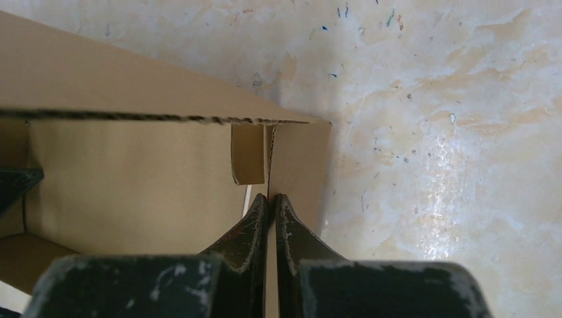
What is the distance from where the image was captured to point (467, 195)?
188 mm

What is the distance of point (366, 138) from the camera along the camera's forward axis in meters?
0.203

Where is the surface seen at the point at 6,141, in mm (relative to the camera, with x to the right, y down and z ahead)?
(-279, -20, 287)

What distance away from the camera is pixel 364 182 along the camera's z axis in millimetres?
206

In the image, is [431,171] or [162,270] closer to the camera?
[162,270]

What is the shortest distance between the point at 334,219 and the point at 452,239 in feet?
0.262

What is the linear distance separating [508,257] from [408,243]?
0.199 feet

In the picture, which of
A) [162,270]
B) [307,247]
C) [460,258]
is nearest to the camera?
[162,270]

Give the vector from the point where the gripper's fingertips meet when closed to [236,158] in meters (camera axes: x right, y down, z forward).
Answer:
(-0.021, -0.022, 0.013)

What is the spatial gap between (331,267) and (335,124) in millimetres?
183

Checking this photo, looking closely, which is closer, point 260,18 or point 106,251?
point 260,18

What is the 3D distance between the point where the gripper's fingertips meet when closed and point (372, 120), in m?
0.098

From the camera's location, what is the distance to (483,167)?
0.183 metres

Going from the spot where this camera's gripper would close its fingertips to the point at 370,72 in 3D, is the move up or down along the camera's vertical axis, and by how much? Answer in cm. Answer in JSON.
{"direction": "up", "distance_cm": 8.2}

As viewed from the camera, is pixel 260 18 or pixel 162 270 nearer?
pixel 162 270

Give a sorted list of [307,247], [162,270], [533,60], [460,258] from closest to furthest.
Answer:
[162,270] → [307,247] → [533,60] → [460,258]

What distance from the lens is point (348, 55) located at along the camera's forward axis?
20.1 centimetres

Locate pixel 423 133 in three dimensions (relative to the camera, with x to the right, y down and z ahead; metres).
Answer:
(0.095, -0.018, 0.192)

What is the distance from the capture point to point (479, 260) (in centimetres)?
18.9

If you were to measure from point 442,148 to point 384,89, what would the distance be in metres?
0.055

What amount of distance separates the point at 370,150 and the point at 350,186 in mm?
29

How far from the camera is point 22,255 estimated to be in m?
0.279

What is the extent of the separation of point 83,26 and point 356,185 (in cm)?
28.5

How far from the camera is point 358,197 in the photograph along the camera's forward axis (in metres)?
0.208

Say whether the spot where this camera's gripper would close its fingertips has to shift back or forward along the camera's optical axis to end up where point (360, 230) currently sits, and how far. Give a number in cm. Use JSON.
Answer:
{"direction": "forward", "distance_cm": 6.1}

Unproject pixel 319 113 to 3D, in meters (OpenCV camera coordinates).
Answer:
(0.028, -0.035, 0.210)

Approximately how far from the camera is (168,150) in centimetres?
25.1
